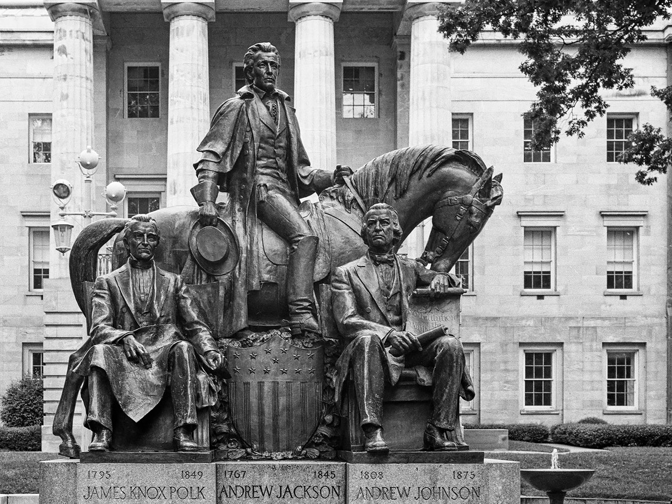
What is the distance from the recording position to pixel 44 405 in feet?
134

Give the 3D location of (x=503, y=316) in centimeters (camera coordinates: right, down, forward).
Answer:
(686, 266, 5302)

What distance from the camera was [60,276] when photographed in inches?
1712

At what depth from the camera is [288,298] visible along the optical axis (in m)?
12.7

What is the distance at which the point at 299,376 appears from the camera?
12241mm

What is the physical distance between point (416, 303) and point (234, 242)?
76.7 inches

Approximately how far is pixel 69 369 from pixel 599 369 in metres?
42.5

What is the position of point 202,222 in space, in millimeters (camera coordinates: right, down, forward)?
(-1331, -294, 12879)

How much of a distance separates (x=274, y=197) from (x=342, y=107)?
141ft

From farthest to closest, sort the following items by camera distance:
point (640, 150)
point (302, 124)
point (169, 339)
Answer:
point (302, 124), point (640, 150), point (169, 339)

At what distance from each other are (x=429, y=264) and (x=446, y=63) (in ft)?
112

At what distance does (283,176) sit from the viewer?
1330cm

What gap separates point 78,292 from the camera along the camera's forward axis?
13765mm

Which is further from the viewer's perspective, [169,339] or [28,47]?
[28,47]

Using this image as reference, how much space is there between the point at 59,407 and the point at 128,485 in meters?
1.42

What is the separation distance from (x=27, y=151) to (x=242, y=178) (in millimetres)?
42849

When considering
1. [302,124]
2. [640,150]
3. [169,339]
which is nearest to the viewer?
[169,339]

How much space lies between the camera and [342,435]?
11953 millimetres

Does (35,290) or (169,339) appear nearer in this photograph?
(169,339)

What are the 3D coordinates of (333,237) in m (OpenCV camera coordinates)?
(-0.02, -0.15, 13.20)

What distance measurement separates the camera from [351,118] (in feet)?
182

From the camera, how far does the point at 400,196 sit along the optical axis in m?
13.7
